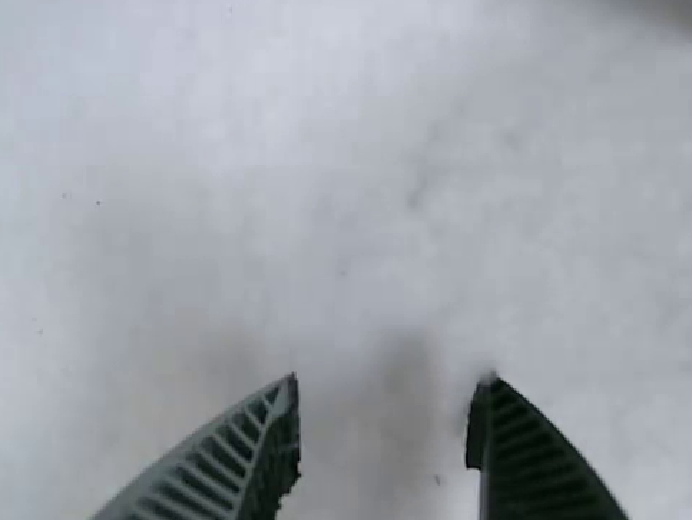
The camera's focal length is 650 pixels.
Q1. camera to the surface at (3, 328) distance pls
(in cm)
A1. 18 centimetres.

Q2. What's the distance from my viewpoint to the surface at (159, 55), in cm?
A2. 19 centimetres.

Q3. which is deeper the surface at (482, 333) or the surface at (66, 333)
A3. The surface at (66, 333).

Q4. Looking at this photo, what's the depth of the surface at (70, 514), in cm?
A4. 16 centimetres.

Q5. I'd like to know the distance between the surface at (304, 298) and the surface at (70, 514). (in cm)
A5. 8 centimetres.

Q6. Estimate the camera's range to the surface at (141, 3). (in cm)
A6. 19 centimetres.

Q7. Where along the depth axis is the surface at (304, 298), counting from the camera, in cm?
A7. 15 centimetres.

